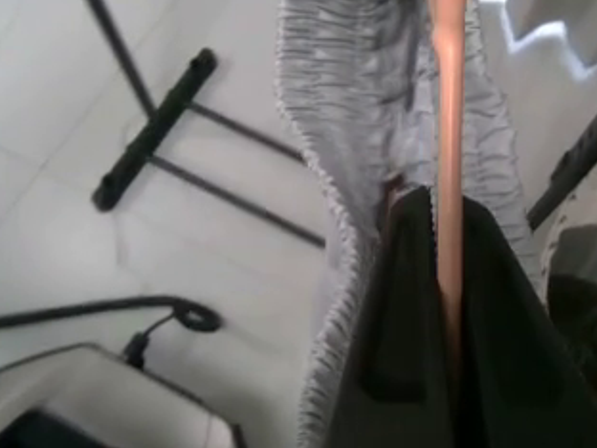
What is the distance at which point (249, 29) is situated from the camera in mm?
1419

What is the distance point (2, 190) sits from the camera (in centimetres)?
128.0

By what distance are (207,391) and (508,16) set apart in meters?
1.03

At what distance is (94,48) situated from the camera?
141.1 cm

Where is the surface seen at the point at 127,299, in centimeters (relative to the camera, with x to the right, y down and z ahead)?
(-31.2, 14.0, 119.7)

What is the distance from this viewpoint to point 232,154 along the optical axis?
1.31m

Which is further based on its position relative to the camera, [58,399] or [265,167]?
[265,167]

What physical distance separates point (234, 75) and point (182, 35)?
0.516 feet

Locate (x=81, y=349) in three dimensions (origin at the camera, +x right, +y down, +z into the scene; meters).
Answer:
(-0.305, 0.179, 0.927)

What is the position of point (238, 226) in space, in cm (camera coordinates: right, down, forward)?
(-11.4, 0.5, 125.2)

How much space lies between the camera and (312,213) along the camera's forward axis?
4.100 ft

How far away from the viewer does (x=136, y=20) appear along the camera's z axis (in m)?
1.44

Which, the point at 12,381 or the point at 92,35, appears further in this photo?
the point at 92,35

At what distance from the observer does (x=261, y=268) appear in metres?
1.22

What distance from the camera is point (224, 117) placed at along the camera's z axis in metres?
1.34

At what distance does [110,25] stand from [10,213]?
0.45m

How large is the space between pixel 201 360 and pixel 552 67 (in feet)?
3.21

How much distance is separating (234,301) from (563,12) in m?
0.91

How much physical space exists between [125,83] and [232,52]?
23.7 cm

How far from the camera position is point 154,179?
4.262 feet
